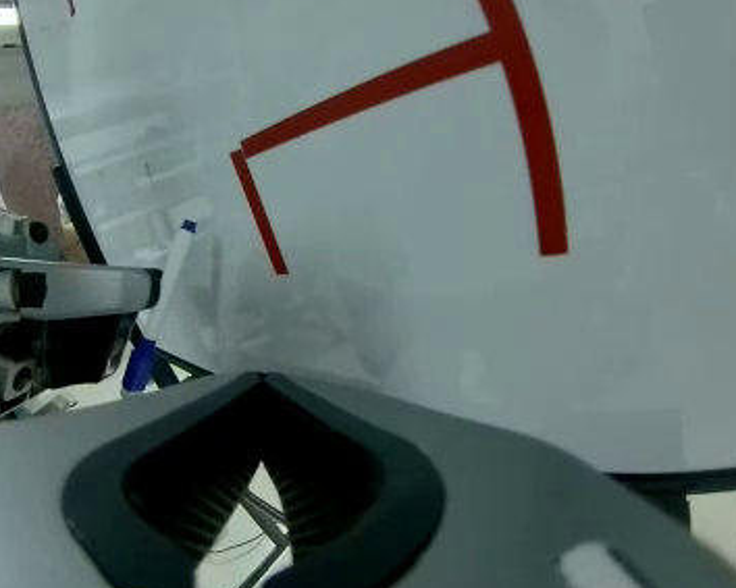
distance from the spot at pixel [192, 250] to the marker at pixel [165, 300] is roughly 0.086 metres
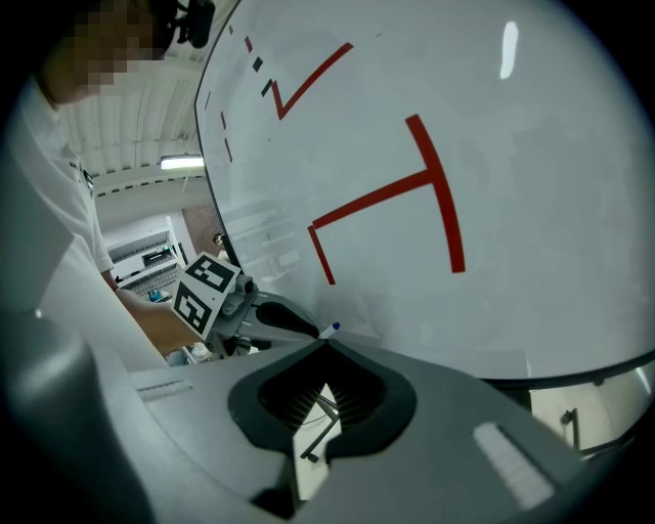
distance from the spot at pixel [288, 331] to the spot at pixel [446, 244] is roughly 0.197 metres
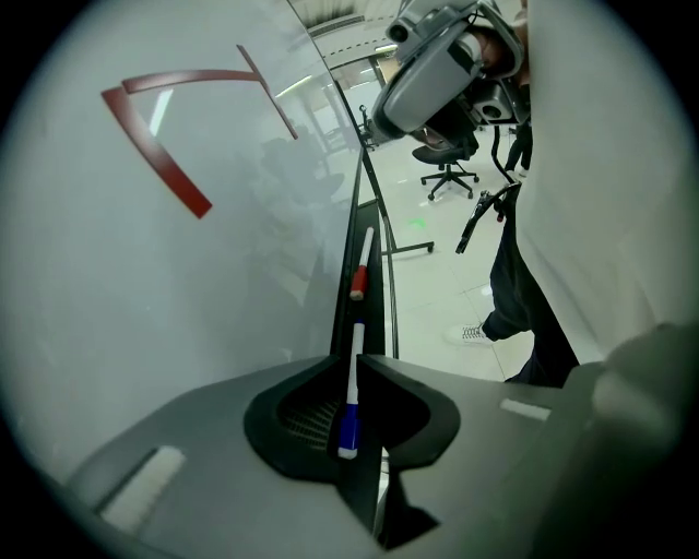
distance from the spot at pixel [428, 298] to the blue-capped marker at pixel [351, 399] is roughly 1.014 metres
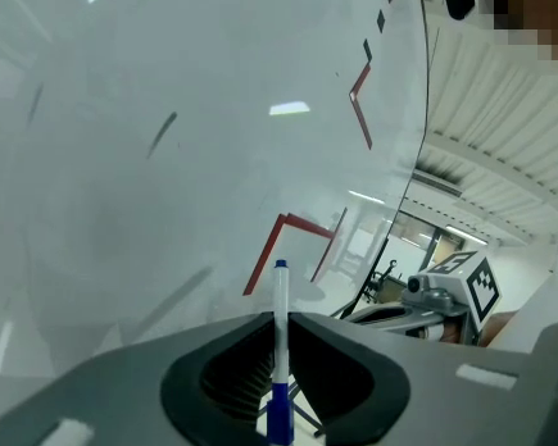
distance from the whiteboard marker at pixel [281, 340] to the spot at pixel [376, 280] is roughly 4.793 metres
